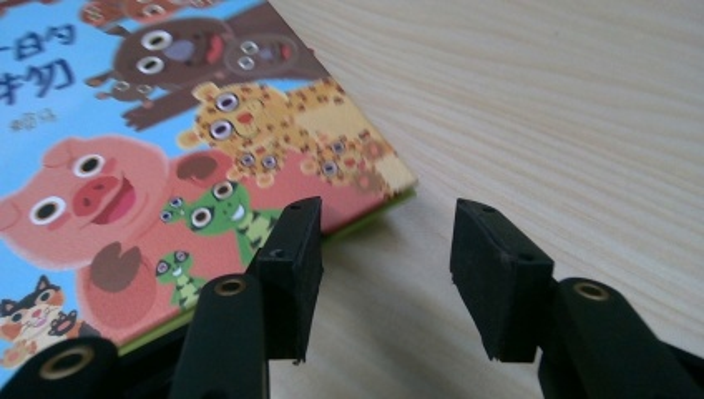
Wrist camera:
**Tell me the distance from the camera to the point at column 62, row 226. Use centimeters. No need to be exact. Don't use digits.**
ten centimetres

**Tell me the distance between the point at column 62, row 226 and the point at column 650, row 283. Use centimeters. No need to be exact. Don't use digits.**
eighteen centimetres

**How far is the point at column 650, row 283 from where the picture was taken? Use centimeters. No need to be exact. Don't use digits.**
twelve centimetres

**Seen from the camera, which is farther off, the point at column 37, row 238 or the point at column 645, row 108?**
the point at column 645, row 108

